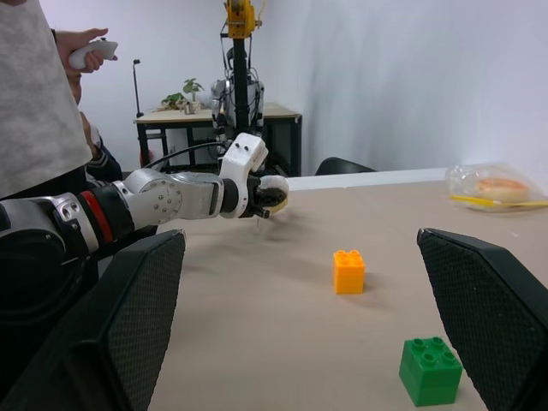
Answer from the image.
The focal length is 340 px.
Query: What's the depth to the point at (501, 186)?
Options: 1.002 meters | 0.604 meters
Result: 0.604 meters
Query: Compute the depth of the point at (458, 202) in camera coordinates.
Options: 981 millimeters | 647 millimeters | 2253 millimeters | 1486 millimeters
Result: 647 millimeters
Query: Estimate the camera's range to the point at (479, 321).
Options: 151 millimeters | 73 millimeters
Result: 73 millimeters
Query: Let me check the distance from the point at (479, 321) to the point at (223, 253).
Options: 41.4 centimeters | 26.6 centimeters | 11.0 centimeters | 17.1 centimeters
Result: 41.4 centimeters
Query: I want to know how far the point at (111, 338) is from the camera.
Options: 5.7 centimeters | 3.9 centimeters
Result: 5.7 centimeters
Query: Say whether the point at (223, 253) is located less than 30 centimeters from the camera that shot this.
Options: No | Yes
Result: No
